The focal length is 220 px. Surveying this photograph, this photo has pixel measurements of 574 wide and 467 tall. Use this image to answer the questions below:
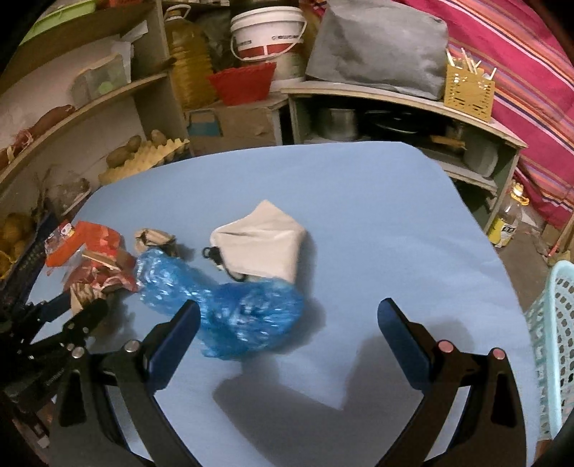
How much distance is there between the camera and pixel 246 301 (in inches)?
4.75

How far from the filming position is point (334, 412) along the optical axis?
4.05 inches

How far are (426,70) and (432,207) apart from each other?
20.61 inches

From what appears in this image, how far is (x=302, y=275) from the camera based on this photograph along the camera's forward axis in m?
0.181

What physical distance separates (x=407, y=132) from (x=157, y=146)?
84.4cm

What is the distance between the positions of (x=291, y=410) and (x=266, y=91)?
29.99 inches

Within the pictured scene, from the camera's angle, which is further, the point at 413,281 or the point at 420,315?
the point at 413,281

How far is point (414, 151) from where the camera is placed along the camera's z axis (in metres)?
0.322

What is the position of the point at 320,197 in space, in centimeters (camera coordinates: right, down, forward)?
(3.7, -4.3, 24.9)

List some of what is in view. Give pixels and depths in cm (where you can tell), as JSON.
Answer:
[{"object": "blue plastic bag", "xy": [229, 305], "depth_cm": 12.0}, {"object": "light blue trash basket", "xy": [553, 323]}, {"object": "white pouch", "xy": [261, 244], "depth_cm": 16.7}]

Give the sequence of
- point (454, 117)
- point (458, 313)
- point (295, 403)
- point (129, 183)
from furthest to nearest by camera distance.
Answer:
point (454, 117) → point (129, 183) → point (458, 313) → point (295, 403)

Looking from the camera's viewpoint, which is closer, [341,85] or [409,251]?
[409,251]

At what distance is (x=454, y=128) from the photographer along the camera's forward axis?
0.547m

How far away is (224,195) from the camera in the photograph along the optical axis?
0.891 feet

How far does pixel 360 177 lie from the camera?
271 mm

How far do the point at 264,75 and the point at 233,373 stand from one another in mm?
724

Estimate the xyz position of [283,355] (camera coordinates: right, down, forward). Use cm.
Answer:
(-0.3, 8.2, 13.5)

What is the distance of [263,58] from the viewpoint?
61.8 cm
